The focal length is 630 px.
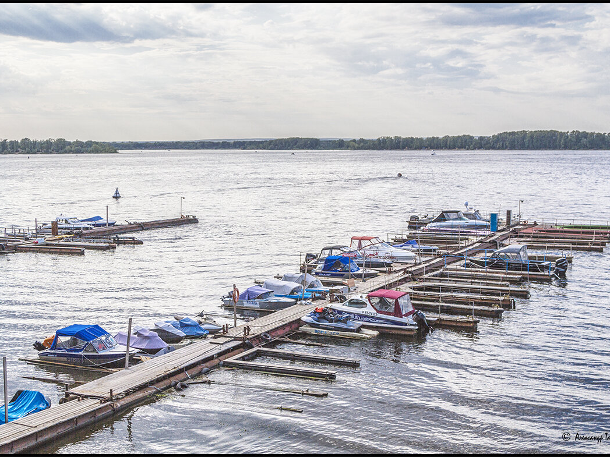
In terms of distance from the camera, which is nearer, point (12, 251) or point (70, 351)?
point (70, 351)

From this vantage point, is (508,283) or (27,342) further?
(508,283)

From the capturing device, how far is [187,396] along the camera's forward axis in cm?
2348

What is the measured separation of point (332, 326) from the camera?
104ft

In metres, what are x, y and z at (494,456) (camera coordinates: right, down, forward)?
(5.93, 7.13, 19.38)

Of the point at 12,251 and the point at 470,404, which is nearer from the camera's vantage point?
the point at 470,404

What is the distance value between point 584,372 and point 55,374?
876 inches

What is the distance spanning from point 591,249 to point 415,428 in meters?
42.8

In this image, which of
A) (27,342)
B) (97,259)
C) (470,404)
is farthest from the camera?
(97,259)

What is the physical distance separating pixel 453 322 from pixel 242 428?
15.6 metres

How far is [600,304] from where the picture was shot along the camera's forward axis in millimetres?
37767

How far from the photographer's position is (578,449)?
65.5 feet

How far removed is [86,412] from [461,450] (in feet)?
39.7

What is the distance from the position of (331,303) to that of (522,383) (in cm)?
1270

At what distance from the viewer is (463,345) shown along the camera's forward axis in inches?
1187

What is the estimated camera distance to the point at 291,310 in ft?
114

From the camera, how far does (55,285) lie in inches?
1737

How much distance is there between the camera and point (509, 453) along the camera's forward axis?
19590 millimetres

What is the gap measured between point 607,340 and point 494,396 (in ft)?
33.8

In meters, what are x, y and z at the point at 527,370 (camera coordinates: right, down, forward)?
(9.53, 6.09, 26.56)

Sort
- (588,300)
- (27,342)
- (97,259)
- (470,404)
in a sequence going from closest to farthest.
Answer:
1. (470,404)
2. (27,342)
3. (588,300)
4. (97,259)

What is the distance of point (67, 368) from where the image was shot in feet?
88.2

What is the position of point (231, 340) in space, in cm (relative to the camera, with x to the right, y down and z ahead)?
(-338, 515, 2875)
